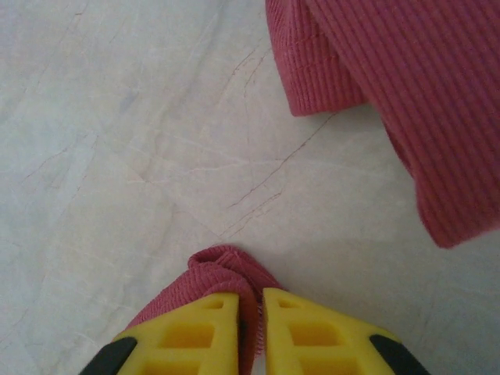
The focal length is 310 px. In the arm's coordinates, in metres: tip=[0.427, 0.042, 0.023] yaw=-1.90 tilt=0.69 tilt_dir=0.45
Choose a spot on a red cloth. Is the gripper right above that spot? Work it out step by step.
Red cloth: at (420, 58)
Going straight down, the gripper lands at: (251, 304)
Gap right in the picture ≈ 0.047 m
Gap up in the picture ≈ 0.058 m
Picture right, in the arm's axes = (cos(yaw), sin(yaw)) = (cos(-1.90), sin(-1.90)) = (-0.323, -0.946)
Picture up, in the arm's axes = (-sin(yaw), cos(yaw)) = (0.946, -0.323)
Move = gap right × picture right + gap up × picture up = 0.047 × (-0.323, -0.946) + 0.058 × (0.946, -0.323) = (0.040, -0.063) m
New position = tip + move = (0.427, 0.042) + (0.040, -0.063) = (0.467, -0.021) m
Distance to move = √(0.040² + (-0.063)²) = 0.075 m
Lined up (within 0.02 m)? 0.075 ≥ 0.02, so no
